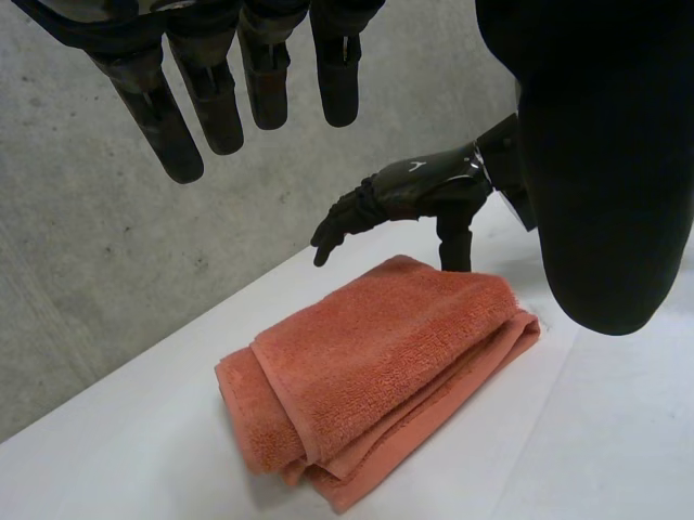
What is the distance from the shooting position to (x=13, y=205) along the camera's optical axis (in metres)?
0.512

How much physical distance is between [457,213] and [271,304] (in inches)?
13.39

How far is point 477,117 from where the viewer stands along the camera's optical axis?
53.57 inches

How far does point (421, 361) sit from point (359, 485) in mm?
85

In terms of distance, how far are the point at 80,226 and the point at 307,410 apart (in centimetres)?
47.3

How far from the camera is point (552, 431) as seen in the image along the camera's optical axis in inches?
10.02

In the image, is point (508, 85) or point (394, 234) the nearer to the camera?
point (394, 234)

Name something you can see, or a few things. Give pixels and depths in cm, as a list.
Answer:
- concrete wall (108, 272): 58.7 cm
- orange towel (381, 379): 27.0 cm

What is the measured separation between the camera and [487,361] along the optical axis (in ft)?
1.015

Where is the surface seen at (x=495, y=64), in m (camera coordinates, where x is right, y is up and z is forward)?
(0.506, 0.688, 1.456)

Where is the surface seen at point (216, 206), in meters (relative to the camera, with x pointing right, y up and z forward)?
(-0.218, 0.095, 0.705)

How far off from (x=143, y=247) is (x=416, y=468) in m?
0.518

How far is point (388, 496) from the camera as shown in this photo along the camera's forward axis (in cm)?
25.1

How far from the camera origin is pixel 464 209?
0.350 meters

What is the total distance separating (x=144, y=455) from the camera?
371 millimetres

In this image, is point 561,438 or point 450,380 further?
point 450,380

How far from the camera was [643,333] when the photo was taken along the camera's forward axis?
0.302 metres

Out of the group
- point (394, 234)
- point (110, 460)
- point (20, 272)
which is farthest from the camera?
point (394, 234)
